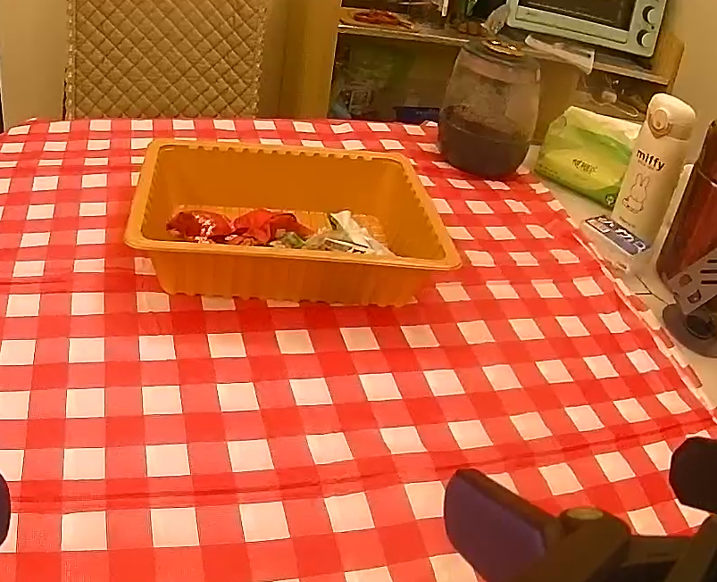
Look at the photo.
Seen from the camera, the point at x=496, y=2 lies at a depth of 1.44 m.
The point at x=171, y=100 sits 1.39 m from the camera.
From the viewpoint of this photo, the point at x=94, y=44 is 1.26 m away.
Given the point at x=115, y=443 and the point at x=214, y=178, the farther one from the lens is the point at x=214, y=178.
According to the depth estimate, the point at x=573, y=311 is 0.65 m from the camera.
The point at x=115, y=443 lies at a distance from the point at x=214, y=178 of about 0.34 m.
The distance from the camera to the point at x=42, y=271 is 0.55 m.
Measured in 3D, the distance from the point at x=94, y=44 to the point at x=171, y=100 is 0.22 m.
